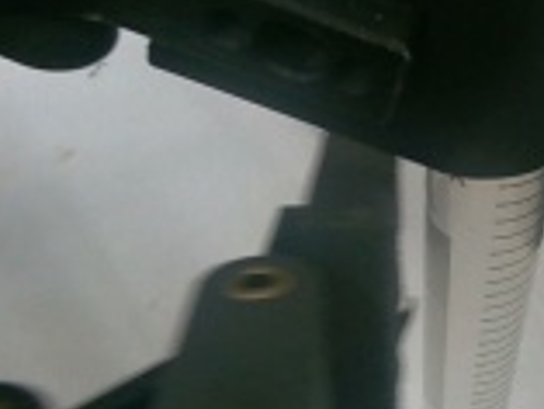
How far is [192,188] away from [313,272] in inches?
6.82

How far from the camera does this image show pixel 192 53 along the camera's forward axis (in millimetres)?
84

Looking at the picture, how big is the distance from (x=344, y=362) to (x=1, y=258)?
18.2 cm

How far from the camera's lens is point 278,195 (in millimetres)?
234

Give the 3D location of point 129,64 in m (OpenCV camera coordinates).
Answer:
(-0.049, -0.051, 0.284)

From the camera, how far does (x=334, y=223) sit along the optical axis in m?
0.078

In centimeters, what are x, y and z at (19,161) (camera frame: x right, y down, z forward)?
(-7.9, -1.4, 26.3)

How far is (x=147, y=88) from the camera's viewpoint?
275 millimetres

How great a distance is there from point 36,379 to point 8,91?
11.6 centimetres

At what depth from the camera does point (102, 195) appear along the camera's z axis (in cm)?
24.7

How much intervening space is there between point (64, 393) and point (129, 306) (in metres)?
0.027

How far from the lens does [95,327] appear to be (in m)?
0.218

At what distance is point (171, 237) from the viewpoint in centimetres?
23.2

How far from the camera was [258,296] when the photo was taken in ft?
0.226

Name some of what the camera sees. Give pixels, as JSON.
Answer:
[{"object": "clear graduated plastic tube", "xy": [483, 317]}]
